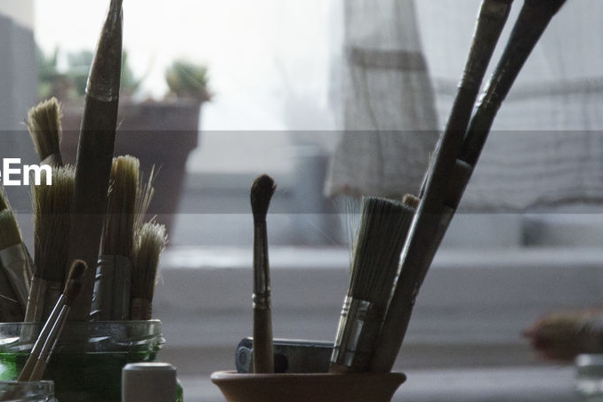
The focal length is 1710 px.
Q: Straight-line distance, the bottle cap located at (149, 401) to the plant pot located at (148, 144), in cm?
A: about 39.9 centimeters
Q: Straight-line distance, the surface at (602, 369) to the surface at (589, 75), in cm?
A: about 49.1 centimeters
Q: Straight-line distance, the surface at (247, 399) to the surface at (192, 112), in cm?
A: about 38.0 centimeters
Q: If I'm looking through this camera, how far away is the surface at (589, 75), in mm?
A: about 1170 millimeters
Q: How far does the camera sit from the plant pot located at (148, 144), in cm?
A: about 116.2 centimeters
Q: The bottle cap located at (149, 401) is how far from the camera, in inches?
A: about 30.8 inches
